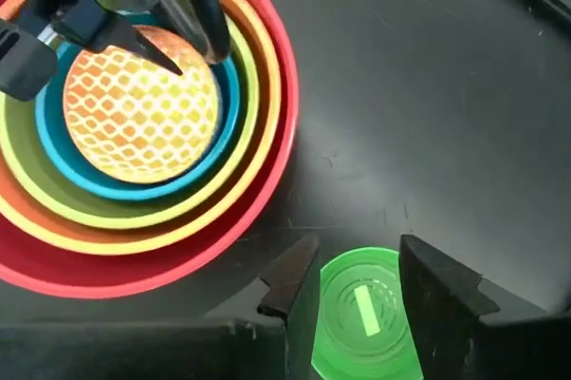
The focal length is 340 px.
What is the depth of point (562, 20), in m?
0.34
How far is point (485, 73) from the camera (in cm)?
33.9
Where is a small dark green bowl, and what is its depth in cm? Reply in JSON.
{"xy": [364, 316], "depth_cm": 31.5}
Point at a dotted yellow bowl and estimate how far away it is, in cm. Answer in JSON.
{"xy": [141, 100], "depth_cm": 25.4}
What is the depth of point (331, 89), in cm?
34.5
